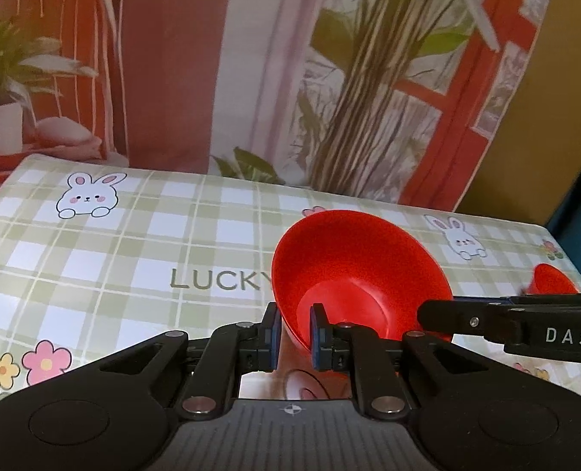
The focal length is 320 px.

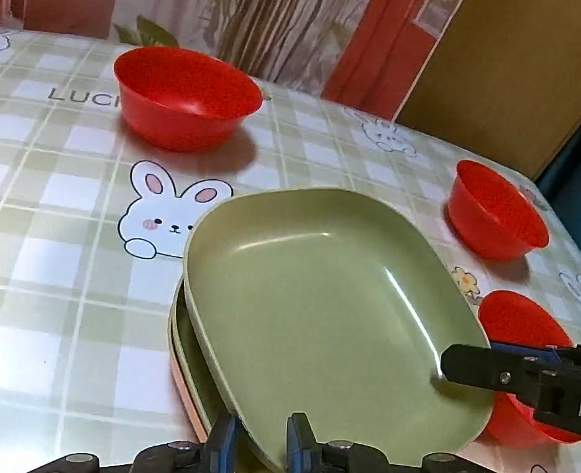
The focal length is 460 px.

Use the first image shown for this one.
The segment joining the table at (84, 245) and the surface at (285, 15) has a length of 0.27 m.
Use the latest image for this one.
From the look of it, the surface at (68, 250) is 0.22 m from the camera.
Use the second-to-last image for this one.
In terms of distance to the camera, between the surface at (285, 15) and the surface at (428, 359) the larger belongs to the surface at (285, 15).
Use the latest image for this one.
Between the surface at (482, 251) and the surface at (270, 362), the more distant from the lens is the surface at (482, 251).
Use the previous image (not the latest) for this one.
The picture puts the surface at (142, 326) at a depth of 0.20 m.
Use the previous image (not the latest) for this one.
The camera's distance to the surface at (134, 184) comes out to 0.30 m.
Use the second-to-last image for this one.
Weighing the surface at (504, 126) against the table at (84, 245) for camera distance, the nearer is the table at (84, 245).
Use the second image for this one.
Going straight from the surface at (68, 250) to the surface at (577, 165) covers 0.66 m.
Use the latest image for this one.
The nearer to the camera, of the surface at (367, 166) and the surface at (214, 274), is the surface at (214, 274).
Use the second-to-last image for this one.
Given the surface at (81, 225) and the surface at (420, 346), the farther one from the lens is the surface at (81, 225).
